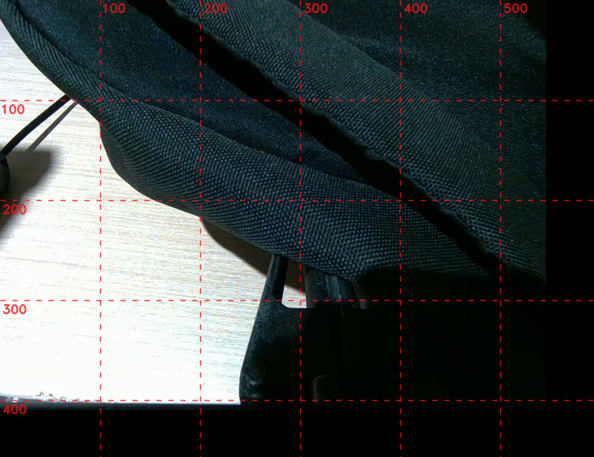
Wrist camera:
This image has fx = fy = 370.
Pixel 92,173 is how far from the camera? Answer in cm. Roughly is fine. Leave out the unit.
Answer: 26
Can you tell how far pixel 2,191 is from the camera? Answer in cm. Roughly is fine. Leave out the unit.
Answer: 25
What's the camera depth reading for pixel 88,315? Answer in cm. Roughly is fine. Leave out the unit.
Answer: 21
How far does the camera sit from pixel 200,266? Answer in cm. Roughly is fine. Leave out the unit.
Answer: 23
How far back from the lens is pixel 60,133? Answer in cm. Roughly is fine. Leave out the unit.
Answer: 28
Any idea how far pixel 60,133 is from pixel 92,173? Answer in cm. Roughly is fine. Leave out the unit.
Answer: 5
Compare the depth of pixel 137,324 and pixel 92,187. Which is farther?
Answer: pixel 92,187
